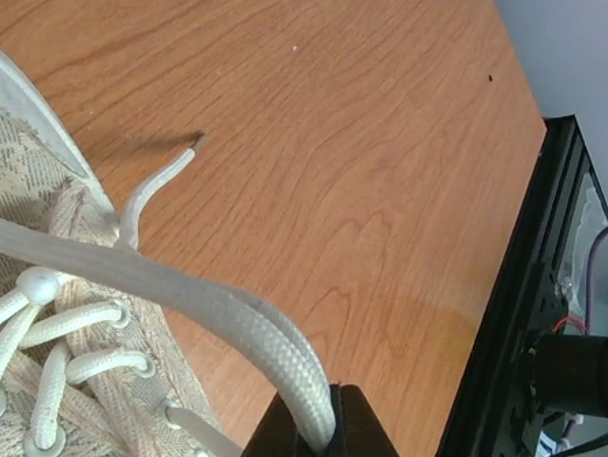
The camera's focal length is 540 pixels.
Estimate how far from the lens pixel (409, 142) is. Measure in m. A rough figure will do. I'd say 0.36 meters.
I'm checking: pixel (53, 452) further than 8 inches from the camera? No
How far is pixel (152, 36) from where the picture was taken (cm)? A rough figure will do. Estimated at 23 centimeters.
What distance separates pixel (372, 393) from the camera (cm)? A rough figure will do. 31 centimeters, roughly.
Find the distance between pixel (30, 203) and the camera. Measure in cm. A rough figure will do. I'd estimate 15 centimeters.
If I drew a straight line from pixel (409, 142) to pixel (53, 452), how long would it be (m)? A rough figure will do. Somewhere around 0.29 meters.
